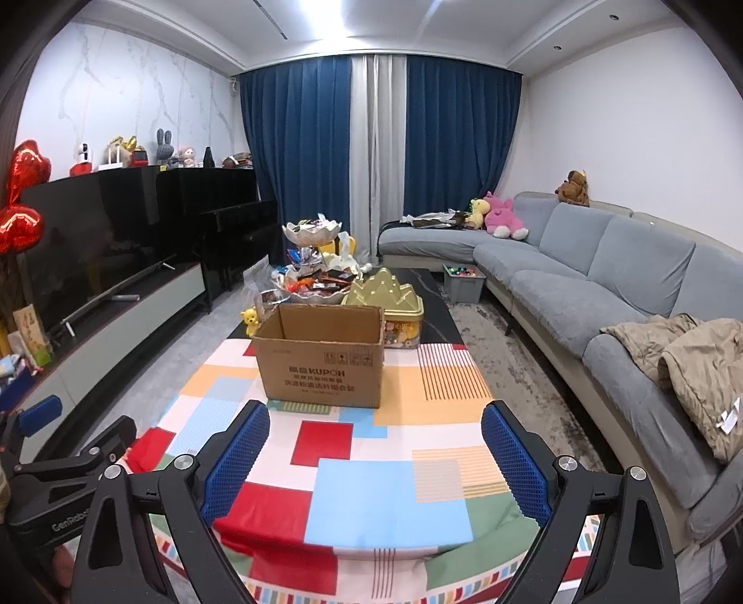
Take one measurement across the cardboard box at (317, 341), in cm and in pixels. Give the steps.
Actual size: about 20.5 cm
Opposite edges: (316, 403), (319, 305)
Size in pixels = sqrt((319 - 316)^2 + (403 - 305)^2) = 98 px
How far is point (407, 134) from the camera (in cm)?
246.3
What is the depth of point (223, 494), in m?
0.069
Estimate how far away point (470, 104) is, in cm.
223.7
